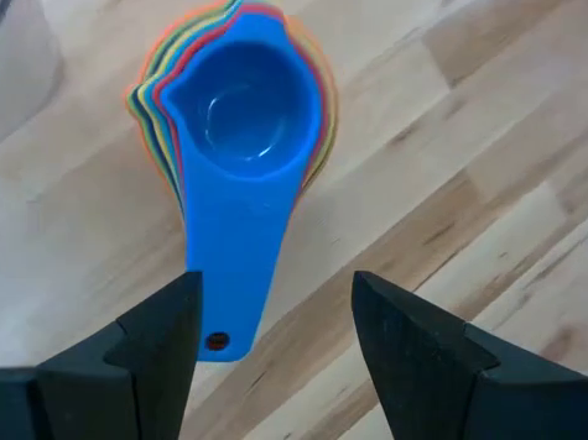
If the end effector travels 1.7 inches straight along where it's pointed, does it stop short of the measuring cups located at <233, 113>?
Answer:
Yes.
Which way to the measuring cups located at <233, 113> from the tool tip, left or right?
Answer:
That's left.
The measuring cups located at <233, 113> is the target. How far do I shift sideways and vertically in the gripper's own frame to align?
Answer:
Shift 0.6 inches left and 1.7 inches up.
